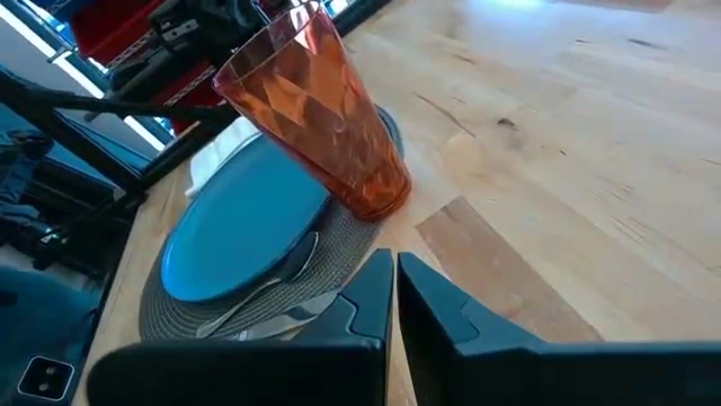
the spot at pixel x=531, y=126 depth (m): 0.29
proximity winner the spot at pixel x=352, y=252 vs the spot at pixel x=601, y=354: spot at pixel x=601, y=354
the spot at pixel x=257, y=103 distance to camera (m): 0.24
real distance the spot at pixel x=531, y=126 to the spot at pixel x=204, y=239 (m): 0.38
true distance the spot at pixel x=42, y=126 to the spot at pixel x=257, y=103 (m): 0.60
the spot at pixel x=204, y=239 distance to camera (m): 0.46
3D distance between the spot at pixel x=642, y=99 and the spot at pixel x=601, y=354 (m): 0.29
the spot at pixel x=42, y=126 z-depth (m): 0.61
